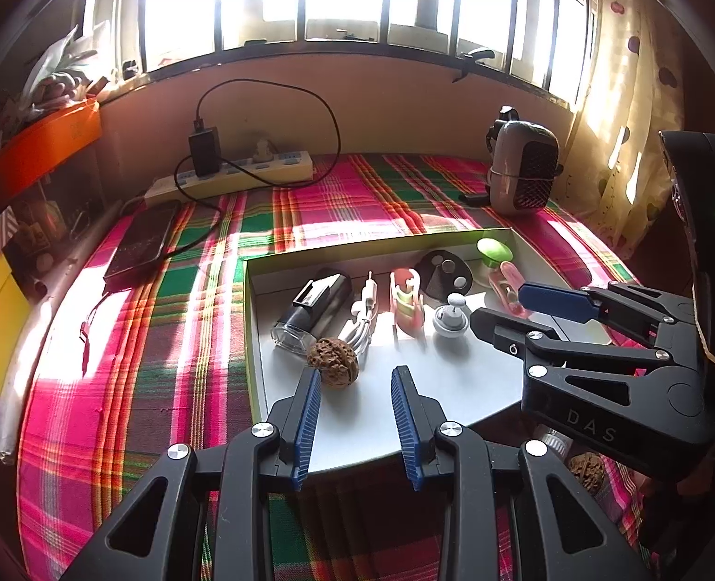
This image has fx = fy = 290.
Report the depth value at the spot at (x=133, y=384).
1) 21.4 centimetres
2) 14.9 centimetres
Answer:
2) 14.9 centimetres
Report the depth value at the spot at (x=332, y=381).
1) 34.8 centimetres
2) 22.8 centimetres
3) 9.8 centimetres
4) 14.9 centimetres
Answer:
4) 14.9 centimetres
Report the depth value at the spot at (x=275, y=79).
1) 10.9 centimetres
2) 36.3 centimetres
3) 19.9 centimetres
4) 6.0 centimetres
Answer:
2) 36.3 centimetres
